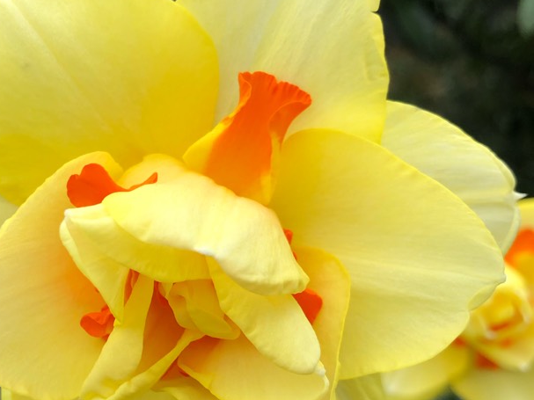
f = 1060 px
depth from camera for the bright yellow petal at <75, 71>
In inches, please. Answer: approximately 6.4 inches
How far into the scene is the orange petal segment at <250, 135>, counting from the camera? In inches, please. Answer: approximately 6.2 inches
Q: distance between the bright yellow petal at <75, 71> and point <328, 354>? In inches, please. Answer: approximately 2.3 inches
